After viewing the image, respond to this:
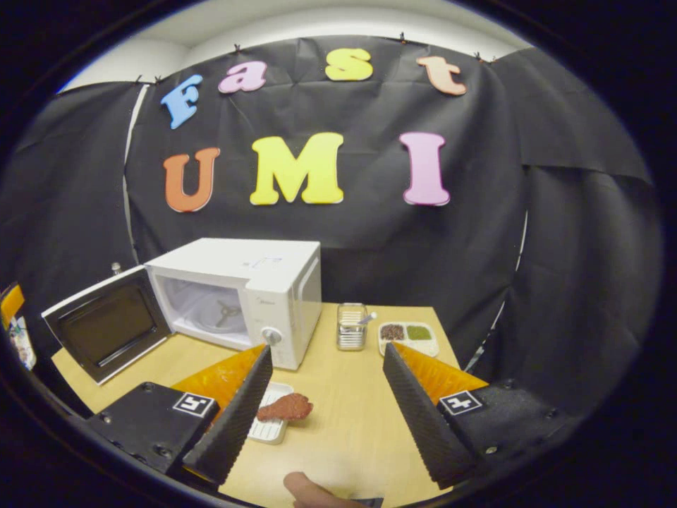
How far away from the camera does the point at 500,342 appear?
2.290 feet

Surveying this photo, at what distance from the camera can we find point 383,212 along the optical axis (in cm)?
72.8

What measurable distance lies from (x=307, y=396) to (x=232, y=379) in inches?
15.57

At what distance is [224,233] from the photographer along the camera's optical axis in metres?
0.790

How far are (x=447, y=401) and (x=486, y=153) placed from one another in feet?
2.857

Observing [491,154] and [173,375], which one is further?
[491,154]

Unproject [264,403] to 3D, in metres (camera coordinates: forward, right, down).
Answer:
(0.317, -0.132, 0.321)

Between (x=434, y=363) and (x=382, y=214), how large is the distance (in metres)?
0.670

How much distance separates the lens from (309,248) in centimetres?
62.3

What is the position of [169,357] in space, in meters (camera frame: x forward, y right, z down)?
(0.420, -0.454, 0.321)

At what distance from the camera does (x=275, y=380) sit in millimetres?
415

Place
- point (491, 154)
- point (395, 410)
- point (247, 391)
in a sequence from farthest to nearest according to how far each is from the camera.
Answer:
point (491, 154) > point (395, 410) > point (247, 391)

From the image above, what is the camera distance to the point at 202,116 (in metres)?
0.618

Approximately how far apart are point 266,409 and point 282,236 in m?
0.639

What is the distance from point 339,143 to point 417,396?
0.779 meters

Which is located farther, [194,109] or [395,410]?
[194,109]

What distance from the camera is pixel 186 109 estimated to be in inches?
23.04

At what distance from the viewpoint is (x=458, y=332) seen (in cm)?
82.3

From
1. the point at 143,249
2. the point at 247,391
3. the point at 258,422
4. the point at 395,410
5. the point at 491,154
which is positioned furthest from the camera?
the point at 143,249

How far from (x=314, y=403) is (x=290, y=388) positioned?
0.224 feet

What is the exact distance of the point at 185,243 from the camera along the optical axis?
786 millimetres

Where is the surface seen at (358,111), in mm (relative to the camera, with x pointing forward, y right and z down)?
(634, 82, -560)
